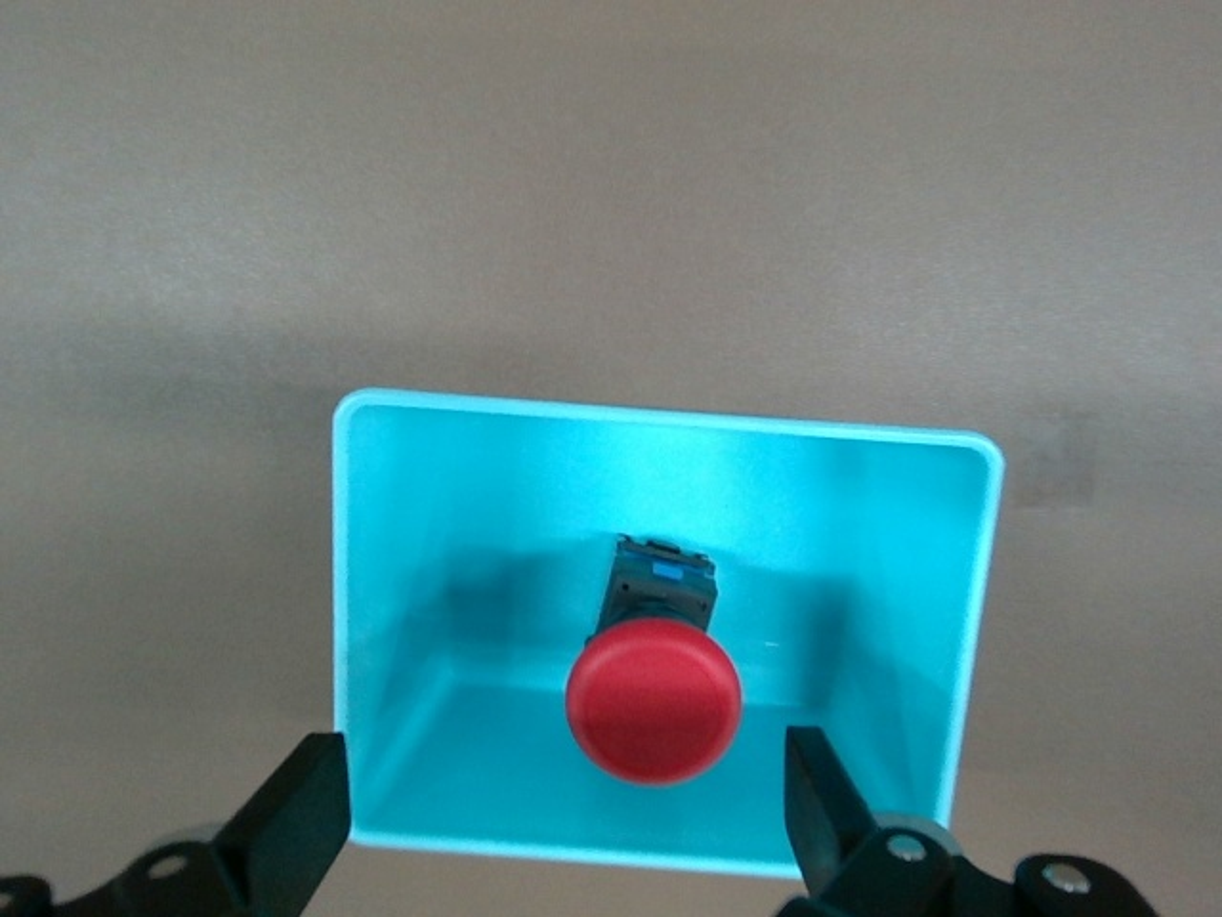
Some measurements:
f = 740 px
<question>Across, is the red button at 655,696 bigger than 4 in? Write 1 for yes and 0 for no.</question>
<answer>0</answer>
